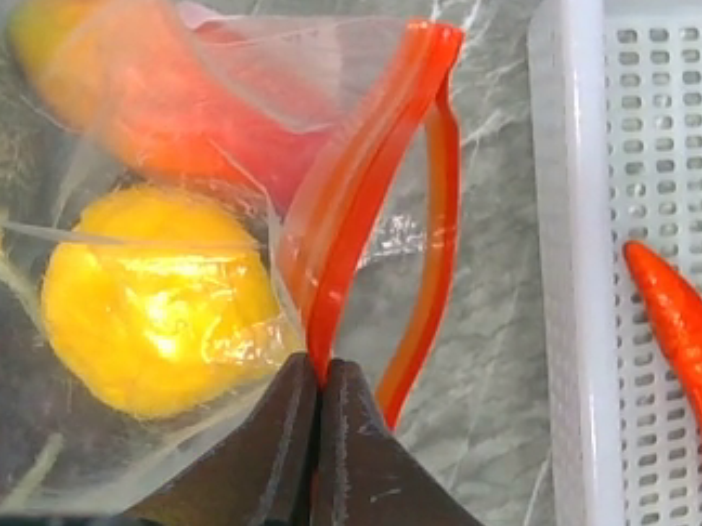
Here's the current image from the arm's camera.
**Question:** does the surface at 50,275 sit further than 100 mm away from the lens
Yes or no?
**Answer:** Yes

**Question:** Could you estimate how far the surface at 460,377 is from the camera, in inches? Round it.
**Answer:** Approximately 14 in

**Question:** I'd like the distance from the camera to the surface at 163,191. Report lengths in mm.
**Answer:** Approximately 240 mm

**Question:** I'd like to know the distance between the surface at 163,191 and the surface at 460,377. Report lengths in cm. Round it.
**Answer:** Approximately 17 cm

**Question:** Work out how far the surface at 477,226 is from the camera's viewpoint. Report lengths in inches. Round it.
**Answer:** Approximately 14 in

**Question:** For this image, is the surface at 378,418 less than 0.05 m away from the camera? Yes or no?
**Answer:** No

